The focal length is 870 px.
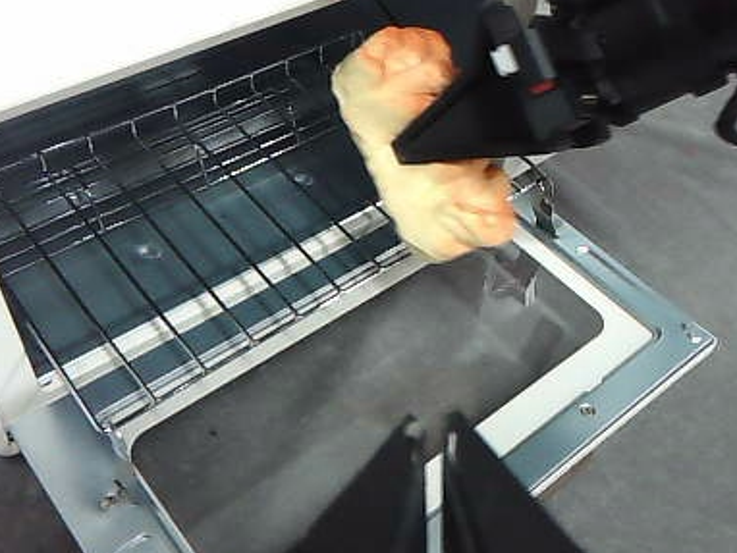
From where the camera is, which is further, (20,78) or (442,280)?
(442,280)

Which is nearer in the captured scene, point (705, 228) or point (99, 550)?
point (99, 550)

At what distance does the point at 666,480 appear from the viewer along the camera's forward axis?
424mm

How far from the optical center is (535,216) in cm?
48.5

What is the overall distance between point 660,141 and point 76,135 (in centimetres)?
37.8

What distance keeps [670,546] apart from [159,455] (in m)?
0.24

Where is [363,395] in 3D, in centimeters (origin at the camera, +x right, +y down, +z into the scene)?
(-0.2, 6.1, 45.0)

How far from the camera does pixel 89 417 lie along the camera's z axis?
1.246ft

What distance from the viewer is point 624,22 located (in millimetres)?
308

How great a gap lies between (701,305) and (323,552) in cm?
45.5

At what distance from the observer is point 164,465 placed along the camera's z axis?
0.42 meters

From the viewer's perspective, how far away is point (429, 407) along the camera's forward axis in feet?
1.46

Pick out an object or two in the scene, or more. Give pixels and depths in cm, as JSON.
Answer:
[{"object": "bread", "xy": [431, 207], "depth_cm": 38.2}, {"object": "open door", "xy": [575, 326], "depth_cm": 48.3}]

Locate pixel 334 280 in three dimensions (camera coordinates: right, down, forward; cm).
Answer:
(-1.7, 0.2, 46.0)

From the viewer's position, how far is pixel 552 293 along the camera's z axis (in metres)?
0.50

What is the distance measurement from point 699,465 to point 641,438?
0.099 ft

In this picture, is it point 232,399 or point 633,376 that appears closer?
point 633,376

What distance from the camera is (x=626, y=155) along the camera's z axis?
1.902 feet
